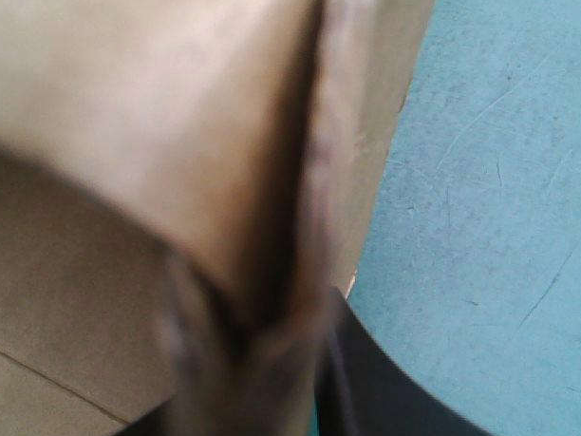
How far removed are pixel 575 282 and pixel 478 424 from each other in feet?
0.248

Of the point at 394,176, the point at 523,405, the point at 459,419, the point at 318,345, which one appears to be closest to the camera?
the point at 459,419

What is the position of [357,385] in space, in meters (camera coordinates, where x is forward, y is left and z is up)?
(0.077, -0.011, -0.027)

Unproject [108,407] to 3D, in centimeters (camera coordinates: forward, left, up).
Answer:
(18.5, 7.0, -7.2)

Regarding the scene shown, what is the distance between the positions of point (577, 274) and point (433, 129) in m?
0.093

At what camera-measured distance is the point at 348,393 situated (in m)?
0.074

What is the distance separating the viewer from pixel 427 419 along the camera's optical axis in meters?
0.067

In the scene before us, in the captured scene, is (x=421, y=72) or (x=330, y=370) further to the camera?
(x=421, y=72)

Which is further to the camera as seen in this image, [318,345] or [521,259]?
[521,259]

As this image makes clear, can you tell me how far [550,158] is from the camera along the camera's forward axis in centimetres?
23.0

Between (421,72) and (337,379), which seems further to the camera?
(421,72)

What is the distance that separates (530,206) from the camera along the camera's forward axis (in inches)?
8.78

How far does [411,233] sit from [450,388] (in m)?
0.068

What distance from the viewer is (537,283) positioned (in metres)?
0.211

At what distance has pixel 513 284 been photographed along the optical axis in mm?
212

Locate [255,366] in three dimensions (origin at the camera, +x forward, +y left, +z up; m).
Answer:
(0.083, 0.006, -0.026)

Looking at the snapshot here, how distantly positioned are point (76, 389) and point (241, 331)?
0.123 metres

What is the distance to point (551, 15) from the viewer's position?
0.257 meters

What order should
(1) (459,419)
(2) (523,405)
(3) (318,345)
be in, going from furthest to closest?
(2) (523,405), (3) (318,345), (1) (459,419)

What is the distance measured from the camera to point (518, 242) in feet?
0.715

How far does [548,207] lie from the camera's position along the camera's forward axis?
222mm

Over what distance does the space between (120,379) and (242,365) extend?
120mm
